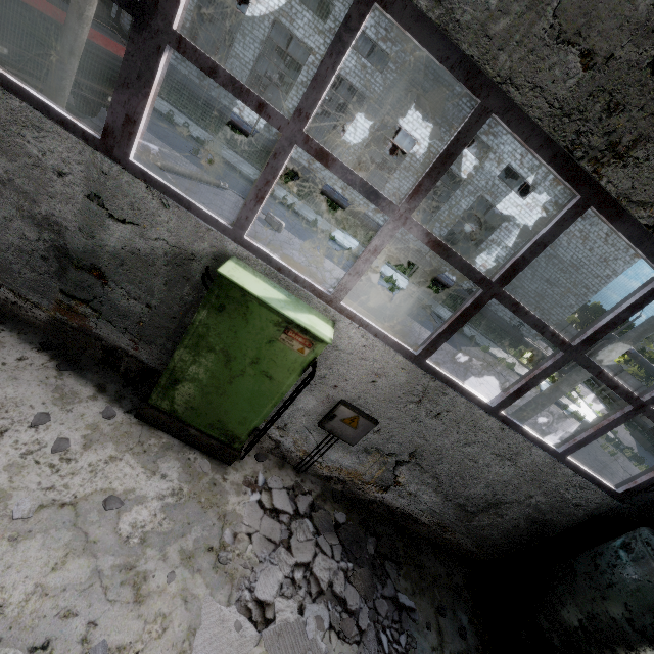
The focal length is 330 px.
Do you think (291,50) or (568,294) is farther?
(291,50)

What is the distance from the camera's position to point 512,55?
102 inches

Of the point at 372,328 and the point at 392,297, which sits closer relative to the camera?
the point at 372,328

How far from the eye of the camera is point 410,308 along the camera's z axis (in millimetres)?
16578

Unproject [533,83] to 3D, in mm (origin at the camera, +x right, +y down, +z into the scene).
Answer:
(1685, -1984, 2662)

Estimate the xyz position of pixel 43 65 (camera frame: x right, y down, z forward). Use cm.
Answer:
(-675, -622, 779)

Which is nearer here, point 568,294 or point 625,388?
point 625,388

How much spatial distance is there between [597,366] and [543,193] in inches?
1017

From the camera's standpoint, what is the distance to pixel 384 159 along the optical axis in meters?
40.0

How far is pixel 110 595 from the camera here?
295 centimetres

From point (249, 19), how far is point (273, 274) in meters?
25.9

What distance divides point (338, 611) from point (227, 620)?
1410 millimetres

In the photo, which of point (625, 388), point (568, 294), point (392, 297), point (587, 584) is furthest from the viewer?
point (568, 294)

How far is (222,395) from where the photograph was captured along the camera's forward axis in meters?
3.96

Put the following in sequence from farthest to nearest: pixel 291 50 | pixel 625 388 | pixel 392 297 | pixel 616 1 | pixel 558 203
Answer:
pixel 291 50
pixel 558 203
pixel 392 297
pixel 625 388
pixel 616 1

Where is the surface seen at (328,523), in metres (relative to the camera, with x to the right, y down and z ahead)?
(0.02, 2.87, 4.77)

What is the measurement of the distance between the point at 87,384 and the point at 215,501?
86.8 inches

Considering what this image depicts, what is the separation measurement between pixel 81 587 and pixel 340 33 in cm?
521

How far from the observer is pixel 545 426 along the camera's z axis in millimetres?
15445

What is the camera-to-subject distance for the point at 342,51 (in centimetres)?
271

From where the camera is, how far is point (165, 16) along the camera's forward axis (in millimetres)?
2703

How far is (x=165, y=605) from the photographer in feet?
10.2

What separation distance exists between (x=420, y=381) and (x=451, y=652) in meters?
3.79
